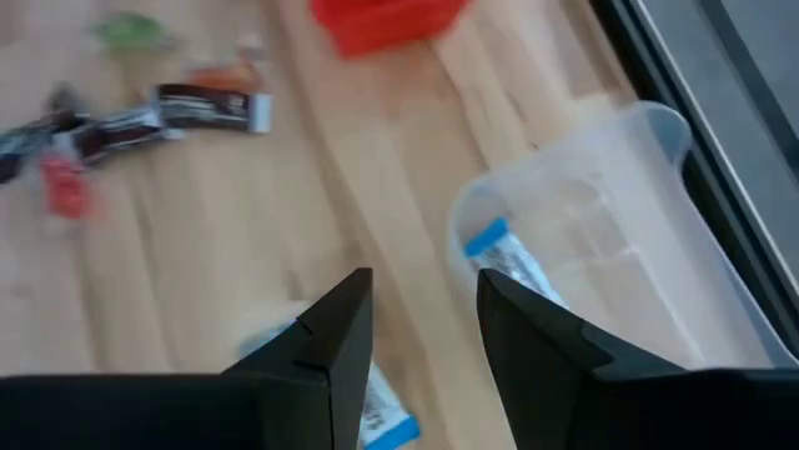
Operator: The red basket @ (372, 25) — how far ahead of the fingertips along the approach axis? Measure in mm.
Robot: 186mm.
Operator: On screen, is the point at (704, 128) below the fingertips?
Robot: No.
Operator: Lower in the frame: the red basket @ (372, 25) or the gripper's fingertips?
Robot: The gripper's fingertips.
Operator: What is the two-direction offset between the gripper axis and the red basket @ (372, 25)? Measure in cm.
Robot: Left by 2.7cm, then up by 8.2cm.
